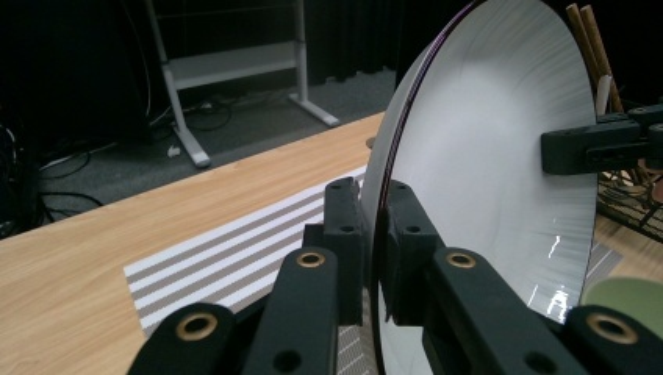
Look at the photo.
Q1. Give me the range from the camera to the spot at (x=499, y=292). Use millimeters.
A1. The z-distance from the camera to the spot at (x=499, y=292) is 61 millimeters.

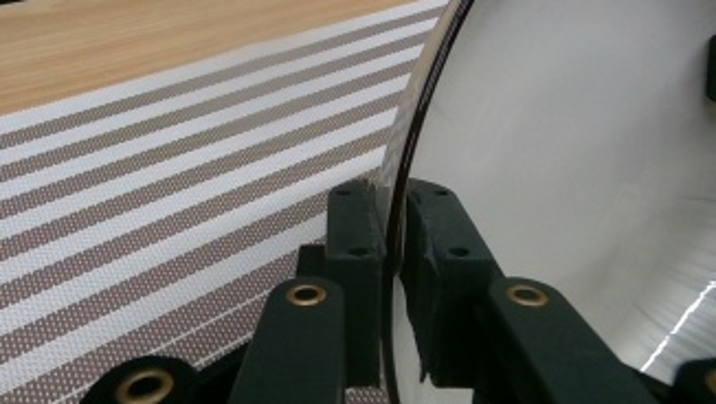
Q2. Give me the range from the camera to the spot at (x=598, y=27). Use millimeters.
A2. The z-distance from the camera to the spot at (x=598, y=27) is 140 millimeters.

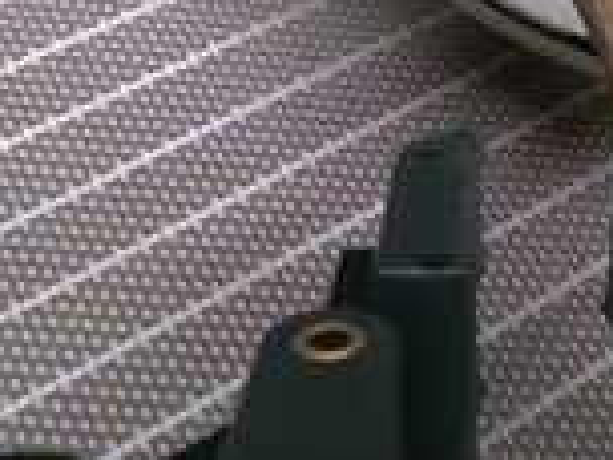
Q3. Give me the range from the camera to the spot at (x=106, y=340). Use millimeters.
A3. The z-distance from the camera to the spot at (x=106, y=340) is 134 millimeters.

